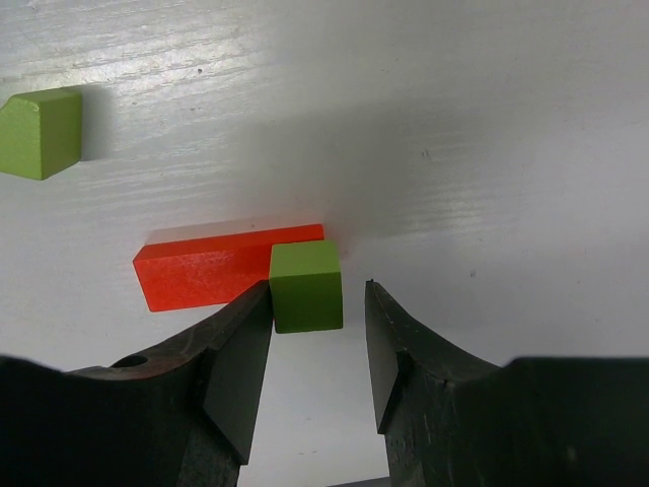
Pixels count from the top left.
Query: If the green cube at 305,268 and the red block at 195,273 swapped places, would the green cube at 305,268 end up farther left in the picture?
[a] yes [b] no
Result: a
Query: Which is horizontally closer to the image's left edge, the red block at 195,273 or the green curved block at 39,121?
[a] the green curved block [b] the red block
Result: a
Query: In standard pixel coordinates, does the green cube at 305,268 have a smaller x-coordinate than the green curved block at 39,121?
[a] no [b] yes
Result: a
